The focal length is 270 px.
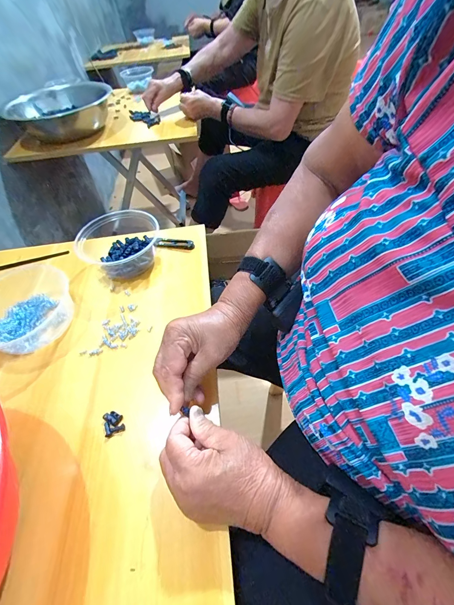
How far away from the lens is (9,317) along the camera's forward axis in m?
0.422

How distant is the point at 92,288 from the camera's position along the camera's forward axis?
0.465 m

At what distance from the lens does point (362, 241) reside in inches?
7.47

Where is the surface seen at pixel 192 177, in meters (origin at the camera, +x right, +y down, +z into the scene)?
(-0.184, -0.680, 1.508)

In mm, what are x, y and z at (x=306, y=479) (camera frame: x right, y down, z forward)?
(82, 182, 274)

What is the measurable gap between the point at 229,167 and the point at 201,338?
787 millimetres

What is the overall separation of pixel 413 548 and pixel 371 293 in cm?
17.8

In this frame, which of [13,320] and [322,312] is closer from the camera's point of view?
[322,312]

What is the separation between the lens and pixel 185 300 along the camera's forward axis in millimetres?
556

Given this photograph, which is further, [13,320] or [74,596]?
[13,320]

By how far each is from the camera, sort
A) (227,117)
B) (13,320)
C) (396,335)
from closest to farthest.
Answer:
(396,335) < (13,320) < (227,117)

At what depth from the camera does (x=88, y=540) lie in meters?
0.259

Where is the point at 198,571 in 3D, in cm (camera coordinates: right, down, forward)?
(-2.5, 24.1, 23.9)

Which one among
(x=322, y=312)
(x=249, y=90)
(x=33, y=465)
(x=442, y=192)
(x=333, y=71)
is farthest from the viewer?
(x=249, y=90)

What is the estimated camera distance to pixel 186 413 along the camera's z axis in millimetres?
288

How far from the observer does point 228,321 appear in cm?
30.3

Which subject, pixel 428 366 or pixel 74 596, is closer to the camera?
pixel 428 366

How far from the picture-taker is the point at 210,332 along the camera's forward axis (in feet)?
0.962

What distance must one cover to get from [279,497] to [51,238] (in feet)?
3.755

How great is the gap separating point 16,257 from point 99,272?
0.598 feet

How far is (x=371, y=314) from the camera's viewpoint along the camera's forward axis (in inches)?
7.56

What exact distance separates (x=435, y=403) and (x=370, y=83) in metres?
0.242

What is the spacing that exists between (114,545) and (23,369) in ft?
0.847
